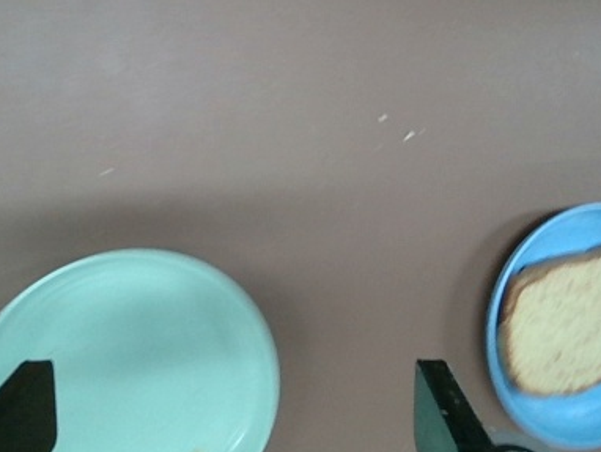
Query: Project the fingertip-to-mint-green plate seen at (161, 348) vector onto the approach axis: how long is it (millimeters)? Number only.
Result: 244
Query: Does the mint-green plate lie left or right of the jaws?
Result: left
